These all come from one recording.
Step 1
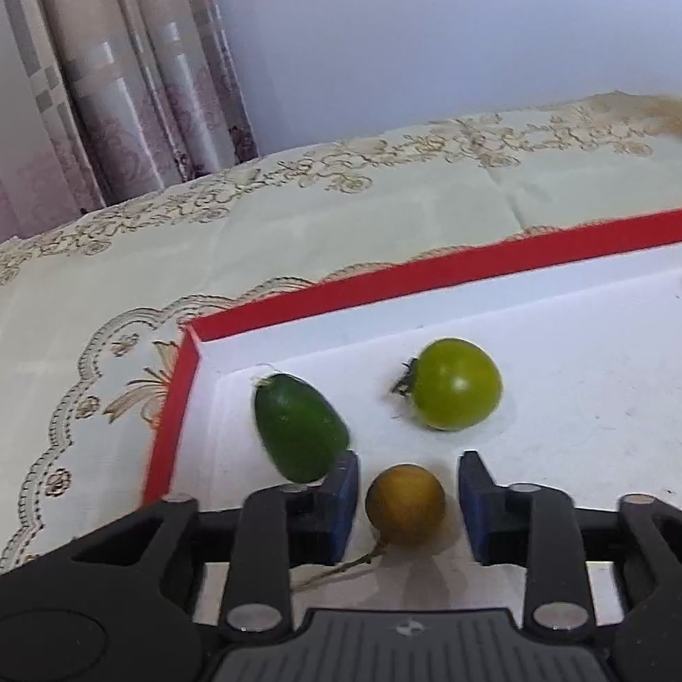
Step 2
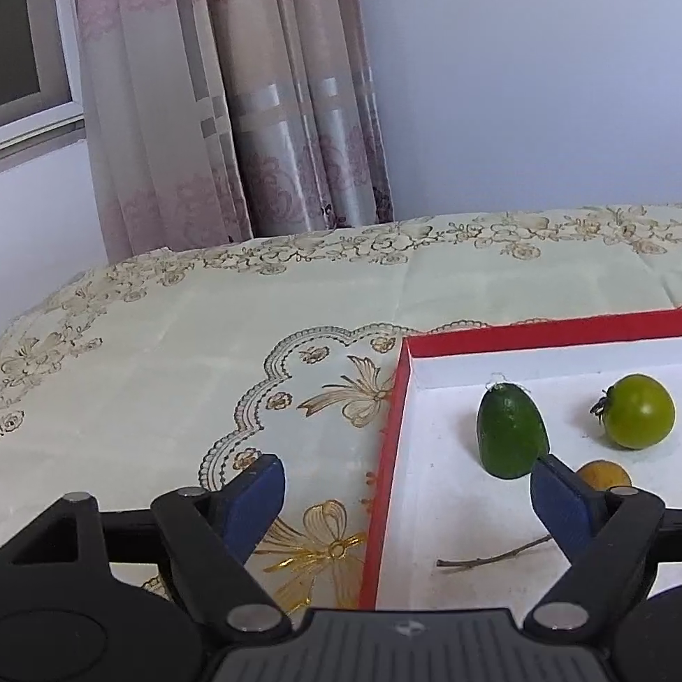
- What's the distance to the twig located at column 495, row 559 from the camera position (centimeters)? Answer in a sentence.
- In this image, the depth of the twig located at column 495, row 559 is roughly 19.6 cm.
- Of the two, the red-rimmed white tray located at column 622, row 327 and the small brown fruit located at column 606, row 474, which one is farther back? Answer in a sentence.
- Of the red-rimmed white tray located at column 622, row 327 and the small brown fruit located at column 606, row 474, the one with the larger depth is the red-rimmed white tray.
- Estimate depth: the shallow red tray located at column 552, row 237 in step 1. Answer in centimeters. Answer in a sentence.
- The camera is separated from the shallow red tray located at column 552, row 237 in step 1 by 24.5 cm.
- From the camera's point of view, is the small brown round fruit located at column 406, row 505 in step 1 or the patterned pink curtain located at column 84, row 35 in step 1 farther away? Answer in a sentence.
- Of the patterned pink curtain located at column 84, row 35 in step 1 and the small brown round fruit located at column 406, row 505 in step 1, the one with the larger depth is the patterned pink curtain.
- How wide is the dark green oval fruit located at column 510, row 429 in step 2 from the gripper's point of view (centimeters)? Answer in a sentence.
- The true width of the dark green oval fruit located at column 510, row 429 in step 2 is 3.1 cm.
